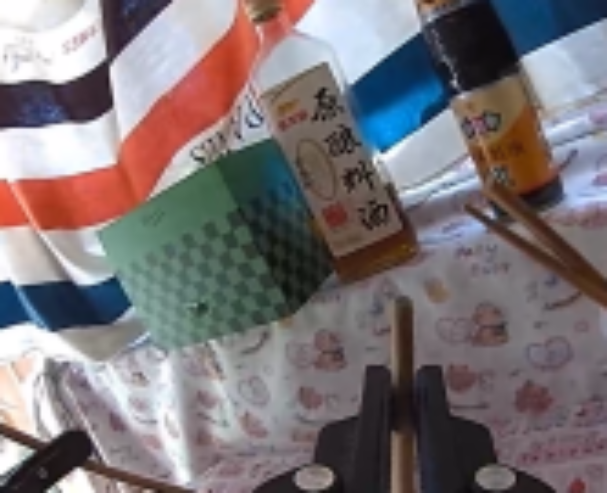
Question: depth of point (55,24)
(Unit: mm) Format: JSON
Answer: {"value_mm": 565}

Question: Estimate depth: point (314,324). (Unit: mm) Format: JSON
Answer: {"value_mm": 402}

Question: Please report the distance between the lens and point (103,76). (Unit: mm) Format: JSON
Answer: {"value_mm": 552}

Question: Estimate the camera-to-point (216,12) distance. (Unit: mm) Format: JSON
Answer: {"value_mm": 456}

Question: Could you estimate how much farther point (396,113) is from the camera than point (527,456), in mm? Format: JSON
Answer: {"value_mm": 93}

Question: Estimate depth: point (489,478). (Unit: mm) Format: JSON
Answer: {"value_mm": 73}

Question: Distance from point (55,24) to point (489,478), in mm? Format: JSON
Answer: {"value_mm": 701}

